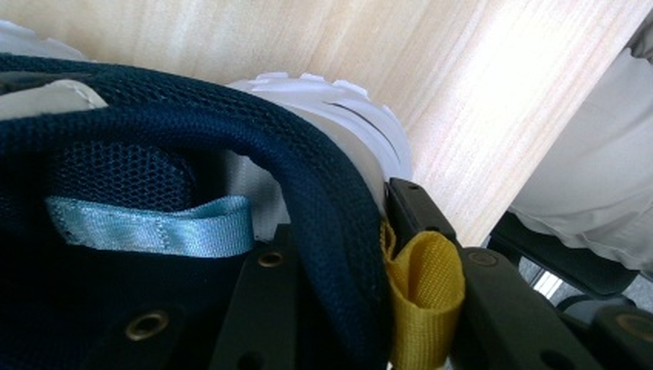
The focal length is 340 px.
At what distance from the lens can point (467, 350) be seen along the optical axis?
0.208ft

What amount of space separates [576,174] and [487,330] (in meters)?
0.315

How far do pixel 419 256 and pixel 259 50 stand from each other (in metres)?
0.128

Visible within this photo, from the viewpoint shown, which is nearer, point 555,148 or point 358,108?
point 358,108

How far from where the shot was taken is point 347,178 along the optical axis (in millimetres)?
79

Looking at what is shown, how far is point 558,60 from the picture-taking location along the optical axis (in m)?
0.181

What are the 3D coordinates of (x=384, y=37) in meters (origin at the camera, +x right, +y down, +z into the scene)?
(0.028, -0.073, 0.166)

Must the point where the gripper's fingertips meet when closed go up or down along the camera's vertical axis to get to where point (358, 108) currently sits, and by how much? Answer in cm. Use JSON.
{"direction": "up", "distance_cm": 4.2}

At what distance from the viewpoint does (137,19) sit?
14.9cm

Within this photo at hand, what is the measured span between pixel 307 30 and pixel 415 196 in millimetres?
106

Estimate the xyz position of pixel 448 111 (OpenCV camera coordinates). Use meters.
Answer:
(0.067, -0.040, 0.183)

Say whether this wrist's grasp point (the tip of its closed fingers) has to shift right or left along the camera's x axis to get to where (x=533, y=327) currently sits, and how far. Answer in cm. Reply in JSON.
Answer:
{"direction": "right", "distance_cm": 2.4}

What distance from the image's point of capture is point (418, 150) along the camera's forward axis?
18.8cm

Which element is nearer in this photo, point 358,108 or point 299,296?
point 299,296

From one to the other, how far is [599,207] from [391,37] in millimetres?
279

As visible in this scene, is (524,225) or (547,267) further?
(547,267)

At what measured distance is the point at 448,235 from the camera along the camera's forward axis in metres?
0.078

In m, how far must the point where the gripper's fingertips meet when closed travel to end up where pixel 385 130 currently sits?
0.061

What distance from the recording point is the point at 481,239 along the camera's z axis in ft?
0.697

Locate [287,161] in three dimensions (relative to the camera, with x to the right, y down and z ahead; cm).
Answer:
(-0.9, -0.5, 7.5)

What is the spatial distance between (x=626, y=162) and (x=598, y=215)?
54 mm

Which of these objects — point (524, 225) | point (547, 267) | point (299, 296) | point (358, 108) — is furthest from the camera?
point (547, 267)

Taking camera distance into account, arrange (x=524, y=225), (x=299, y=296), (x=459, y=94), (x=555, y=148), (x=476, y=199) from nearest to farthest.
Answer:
1. (x=299, y=296)
2. (x=459, y=94)
3. (x=476, y=199)
4. (x=555, y=148)
5. (x=524, y=225)

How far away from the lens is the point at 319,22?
15.9cm

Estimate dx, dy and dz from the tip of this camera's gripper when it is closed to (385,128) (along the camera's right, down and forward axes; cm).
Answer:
(1.9, -3.5, 4.7)

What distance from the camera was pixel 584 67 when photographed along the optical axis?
0.184 metres

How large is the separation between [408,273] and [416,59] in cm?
13.2
